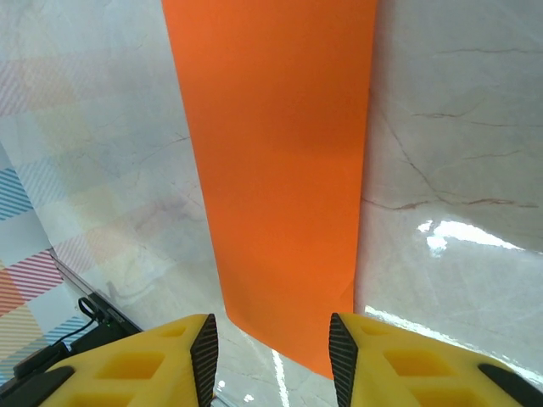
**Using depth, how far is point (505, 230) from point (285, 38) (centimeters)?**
9.4 centimeters

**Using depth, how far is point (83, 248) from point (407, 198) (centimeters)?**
46.3 centimeters

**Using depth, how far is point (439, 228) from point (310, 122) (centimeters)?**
5.9 centimeters

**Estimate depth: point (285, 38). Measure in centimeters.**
11.8 centimeters

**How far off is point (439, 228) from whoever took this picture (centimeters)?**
10.9 centimeters

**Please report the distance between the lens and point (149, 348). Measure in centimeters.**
7.0 centimeters

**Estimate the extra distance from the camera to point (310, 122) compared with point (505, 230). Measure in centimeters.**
2.9 centimeters

